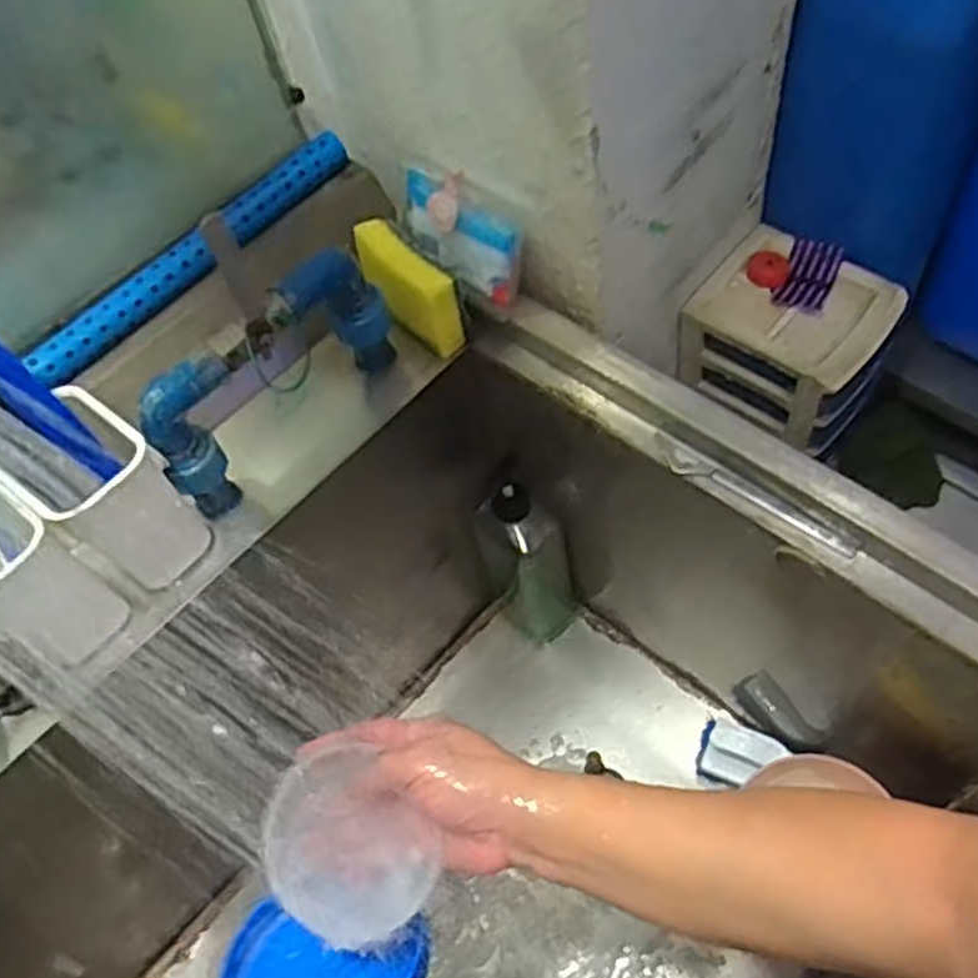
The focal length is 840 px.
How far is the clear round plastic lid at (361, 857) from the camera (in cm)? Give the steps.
Opposite edges: (351, 738), (351, 952)
Real span ≈ 12.0 cm
Apparent span = 952 - 738 = 214 px
Depth = focal length * real span / apparent span = 840 * 12.0 / 214 = 47.1 cm
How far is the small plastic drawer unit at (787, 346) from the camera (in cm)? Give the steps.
Opposite edges: (684, 303), (867, 396)
Real span ≈ 19.4 cm
Apparent span = sqrt((867 - 684)^2 + (396 - 303)^2) = 205 px
Depth = focal length * real span / apparent span = 840 * 19.4 / 205 = 79.5 cm
